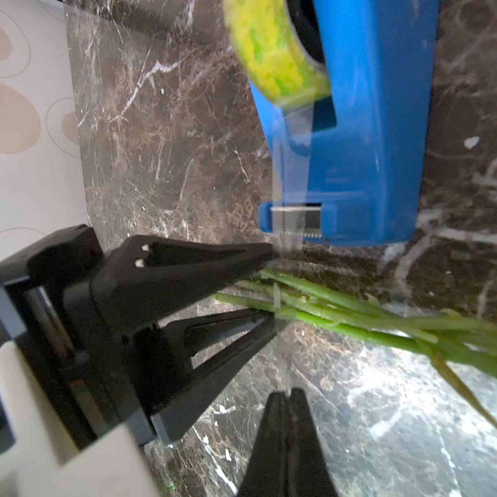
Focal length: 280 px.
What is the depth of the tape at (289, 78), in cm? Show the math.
Real size ≈ 1.8 cm
Opposite edges: (243, 66), (297, 35)
Size in pixels = √((297 − 243)² + (66 − 35)²) = 62 px
Depth = focal length × real size / size in pixels = 280 × 1.8 / 62 = 8.1 cm
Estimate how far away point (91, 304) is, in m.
0.099
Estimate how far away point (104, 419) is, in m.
0.111
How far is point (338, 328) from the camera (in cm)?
13.3
